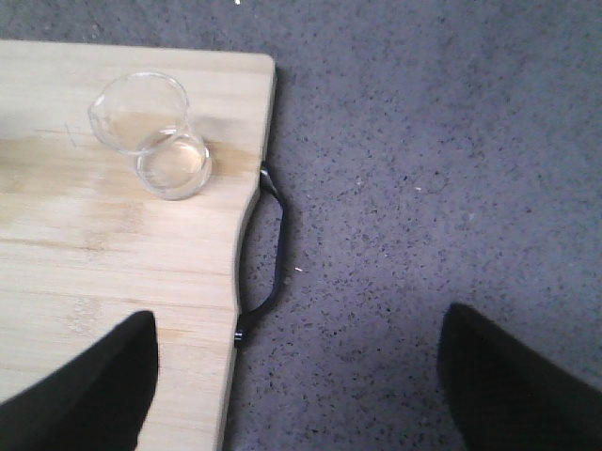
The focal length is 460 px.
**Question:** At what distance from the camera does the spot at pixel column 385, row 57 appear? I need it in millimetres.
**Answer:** 339

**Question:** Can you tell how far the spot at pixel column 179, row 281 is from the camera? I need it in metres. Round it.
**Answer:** 0.26

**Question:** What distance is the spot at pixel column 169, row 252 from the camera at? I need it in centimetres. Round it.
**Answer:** 26

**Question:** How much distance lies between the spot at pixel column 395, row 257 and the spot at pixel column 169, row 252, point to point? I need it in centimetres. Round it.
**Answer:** 13

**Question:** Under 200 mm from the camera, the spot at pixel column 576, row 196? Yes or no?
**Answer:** no

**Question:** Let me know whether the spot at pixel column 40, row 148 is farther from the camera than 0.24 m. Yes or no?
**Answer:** yes

